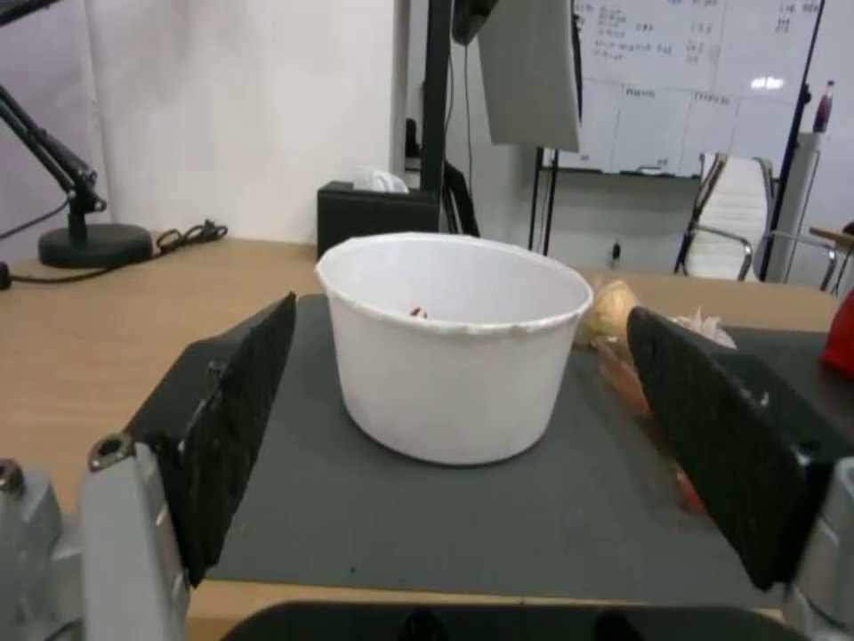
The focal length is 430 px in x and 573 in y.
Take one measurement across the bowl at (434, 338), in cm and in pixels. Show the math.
Actual span ≈ 22.0 cm
Edges: (394, 451), (471, 237)
Span in pixels = sqrt((471 - 394)^2 + (451 - 237)^2) = 227 px
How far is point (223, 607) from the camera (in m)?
0.223
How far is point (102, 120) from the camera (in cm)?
79.1
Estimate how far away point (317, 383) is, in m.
0.404
